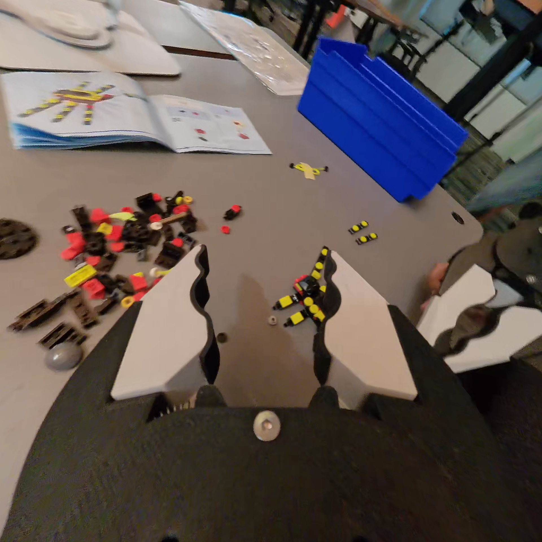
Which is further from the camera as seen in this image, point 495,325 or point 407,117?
point 407,117

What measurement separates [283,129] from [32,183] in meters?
0.334

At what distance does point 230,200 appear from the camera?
256 mm

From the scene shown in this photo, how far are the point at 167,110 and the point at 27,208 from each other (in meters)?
0.196

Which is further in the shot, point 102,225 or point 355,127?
point 355,127

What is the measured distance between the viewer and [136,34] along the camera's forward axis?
1.104ft

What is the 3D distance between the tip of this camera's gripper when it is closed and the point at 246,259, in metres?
0.077

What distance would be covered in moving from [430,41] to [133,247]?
597.2cm

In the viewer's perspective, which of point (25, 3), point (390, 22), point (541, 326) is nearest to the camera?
point (541, 326)

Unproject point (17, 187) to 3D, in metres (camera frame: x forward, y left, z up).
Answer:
(0.174, 0.194, 0.064)

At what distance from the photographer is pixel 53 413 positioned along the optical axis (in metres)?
0.056

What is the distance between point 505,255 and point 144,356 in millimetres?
260

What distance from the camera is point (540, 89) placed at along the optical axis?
11.156ft

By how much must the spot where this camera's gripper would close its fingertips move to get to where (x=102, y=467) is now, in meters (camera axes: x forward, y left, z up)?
(-0.109, 0.033, -0.053)

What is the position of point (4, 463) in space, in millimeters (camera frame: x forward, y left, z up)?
(111, 129, -93)

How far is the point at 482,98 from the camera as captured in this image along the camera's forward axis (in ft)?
3.920

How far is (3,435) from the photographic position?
0.114 m

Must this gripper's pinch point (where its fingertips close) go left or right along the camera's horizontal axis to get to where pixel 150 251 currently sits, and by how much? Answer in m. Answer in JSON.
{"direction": "left", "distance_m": 0.101}

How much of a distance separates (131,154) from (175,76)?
0.192 meters

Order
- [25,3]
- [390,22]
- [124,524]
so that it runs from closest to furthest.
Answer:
[124,524] < [25,3] < [390,22]

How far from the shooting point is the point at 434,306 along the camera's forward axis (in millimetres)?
196

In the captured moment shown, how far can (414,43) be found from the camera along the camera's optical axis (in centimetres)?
332.1

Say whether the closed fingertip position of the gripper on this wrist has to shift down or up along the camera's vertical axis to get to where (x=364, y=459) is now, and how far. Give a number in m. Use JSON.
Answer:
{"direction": "down", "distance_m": 0.052}

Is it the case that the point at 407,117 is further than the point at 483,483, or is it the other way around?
the point at 407,117

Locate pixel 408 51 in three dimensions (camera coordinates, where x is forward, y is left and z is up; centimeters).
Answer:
(255.1, -154.1, 246.5)

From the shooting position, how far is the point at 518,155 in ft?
12.780

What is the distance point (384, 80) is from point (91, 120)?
55.5 centimetres
